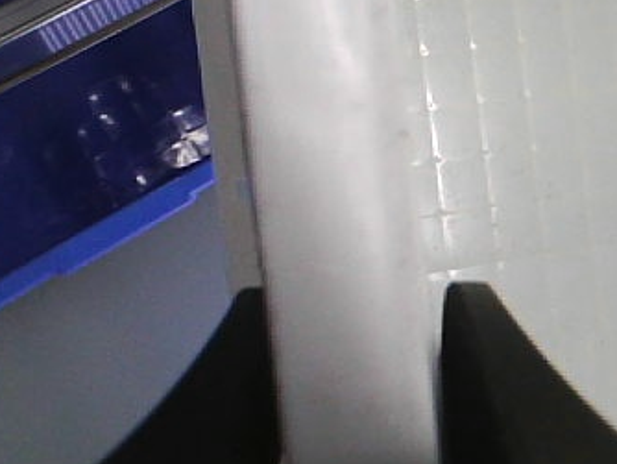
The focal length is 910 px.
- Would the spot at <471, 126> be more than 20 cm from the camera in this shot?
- Yes
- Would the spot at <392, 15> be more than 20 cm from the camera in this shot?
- No
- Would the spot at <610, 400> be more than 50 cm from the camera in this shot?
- No
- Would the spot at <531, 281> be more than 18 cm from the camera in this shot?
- Yes
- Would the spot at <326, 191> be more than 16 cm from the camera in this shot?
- No
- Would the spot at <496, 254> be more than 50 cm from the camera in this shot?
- No
